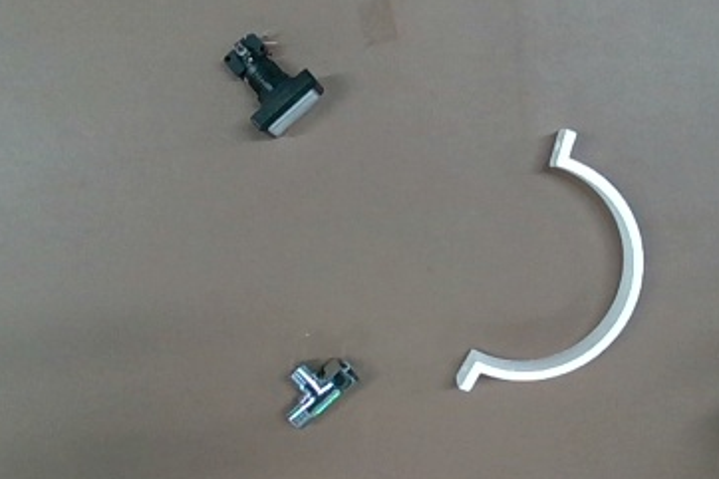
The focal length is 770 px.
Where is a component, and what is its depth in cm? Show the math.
Location: (287, 100)
Edges: (232, 50), (298, 116)
Span in the image = √((298 − 232)² + (116 − 50)²) = 93 px
Real span ≈ 6.3 cm
Depth = focal length × real span ÷ span in the image = 770 × 6.3 ÷ 93 = 52.2 cm
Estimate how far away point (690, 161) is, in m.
0.54
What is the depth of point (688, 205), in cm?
54.2
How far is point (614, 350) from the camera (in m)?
0.56
